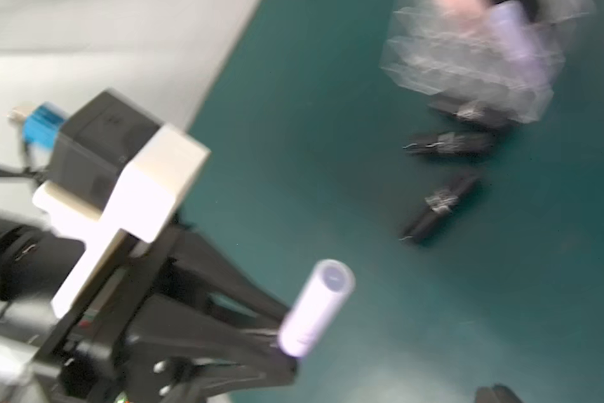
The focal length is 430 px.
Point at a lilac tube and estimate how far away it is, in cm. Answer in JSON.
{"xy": [327, 290], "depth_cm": 18.5}
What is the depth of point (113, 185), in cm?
15.7
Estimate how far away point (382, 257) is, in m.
0.396
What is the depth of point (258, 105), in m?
0.625
